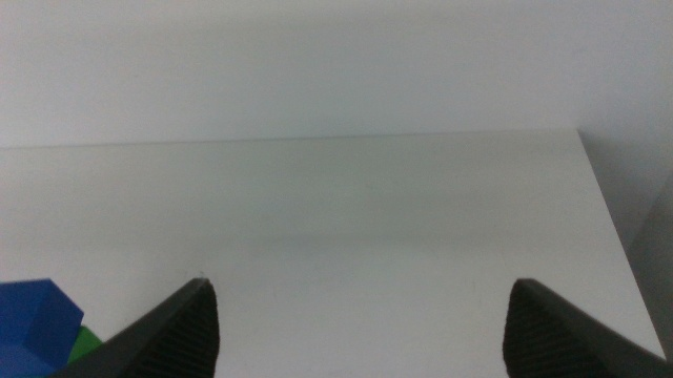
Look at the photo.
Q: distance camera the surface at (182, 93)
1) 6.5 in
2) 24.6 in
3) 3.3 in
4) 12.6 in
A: 2
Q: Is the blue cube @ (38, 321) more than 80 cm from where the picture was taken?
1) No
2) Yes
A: 1
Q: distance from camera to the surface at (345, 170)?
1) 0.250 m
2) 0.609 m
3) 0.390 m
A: 2
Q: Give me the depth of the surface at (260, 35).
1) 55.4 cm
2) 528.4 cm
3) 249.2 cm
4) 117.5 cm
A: 1
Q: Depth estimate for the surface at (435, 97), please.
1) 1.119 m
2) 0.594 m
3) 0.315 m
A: 2
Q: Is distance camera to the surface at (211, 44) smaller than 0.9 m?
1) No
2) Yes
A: 2
